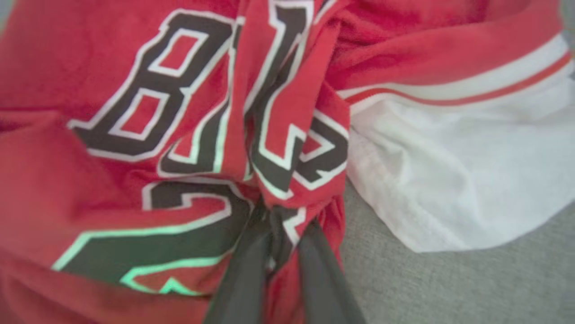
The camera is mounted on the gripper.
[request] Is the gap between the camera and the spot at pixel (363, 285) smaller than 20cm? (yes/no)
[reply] yes
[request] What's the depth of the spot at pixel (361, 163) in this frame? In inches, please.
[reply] 4.1in
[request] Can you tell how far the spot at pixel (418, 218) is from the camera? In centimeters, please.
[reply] 9.1cm
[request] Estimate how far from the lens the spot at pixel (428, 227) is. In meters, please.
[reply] 0.090m
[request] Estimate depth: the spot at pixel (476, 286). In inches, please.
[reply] 3.8in
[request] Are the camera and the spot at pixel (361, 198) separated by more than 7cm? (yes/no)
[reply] yes
